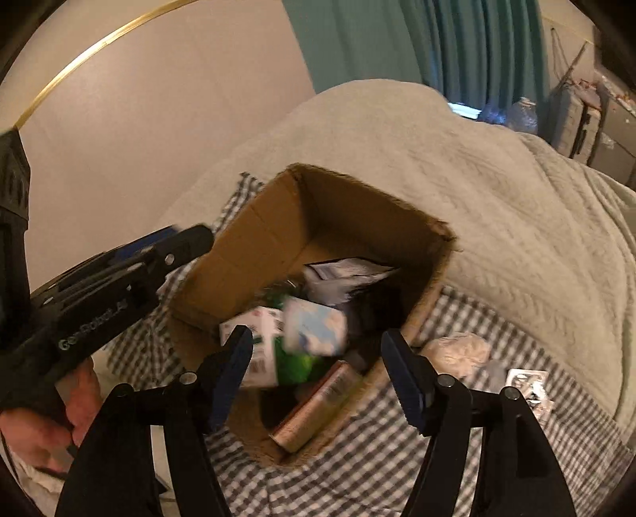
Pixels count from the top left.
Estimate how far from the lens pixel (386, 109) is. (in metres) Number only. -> 0.514
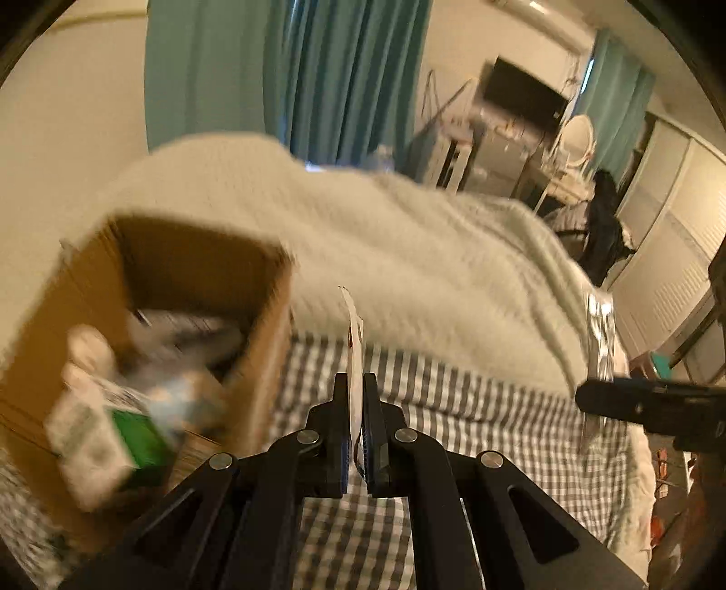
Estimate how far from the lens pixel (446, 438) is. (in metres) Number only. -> 0.280
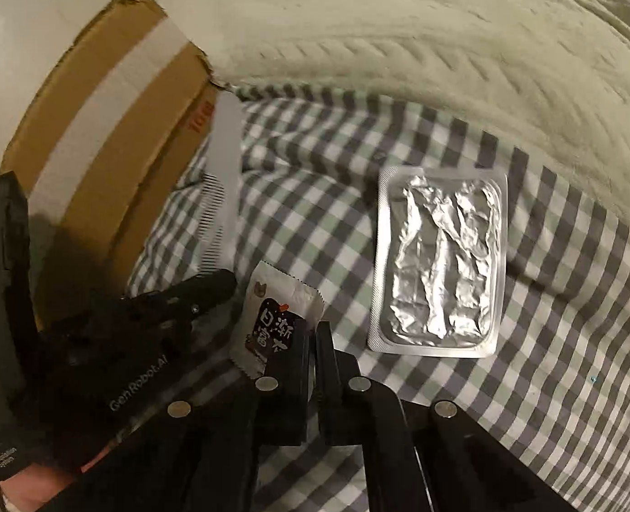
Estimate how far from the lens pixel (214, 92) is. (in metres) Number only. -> 0.201
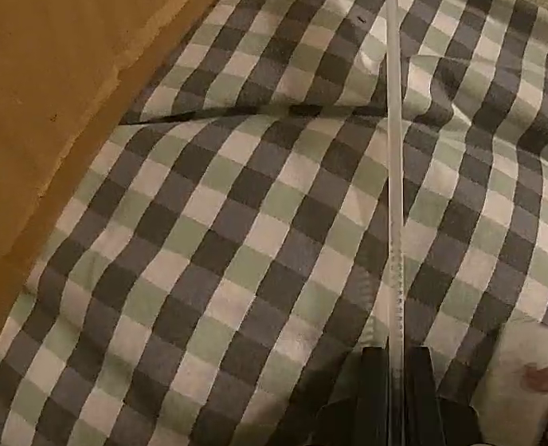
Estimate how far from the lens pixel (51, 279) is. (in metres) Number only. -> 0.118
